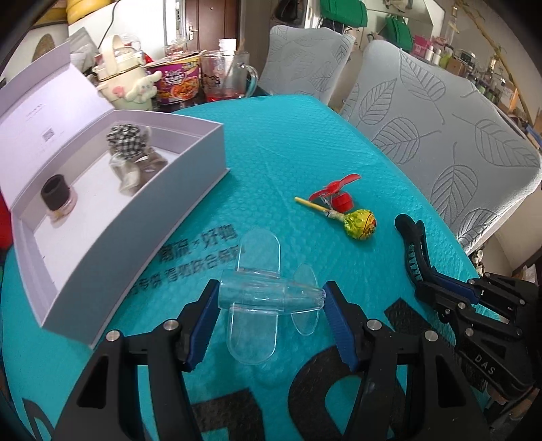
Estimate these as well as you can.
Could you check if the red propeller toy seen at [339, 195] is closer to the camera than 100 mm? No.
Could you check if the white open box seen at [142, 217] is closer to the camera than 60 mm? No.
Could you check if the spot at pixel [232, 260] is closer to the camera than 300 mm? Yes.
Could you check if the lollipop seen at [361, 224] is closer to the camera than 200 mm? Yes.
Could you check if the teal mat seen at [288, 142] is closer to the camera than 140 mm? No.
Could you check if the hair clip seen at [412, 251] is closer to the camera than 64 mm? No.
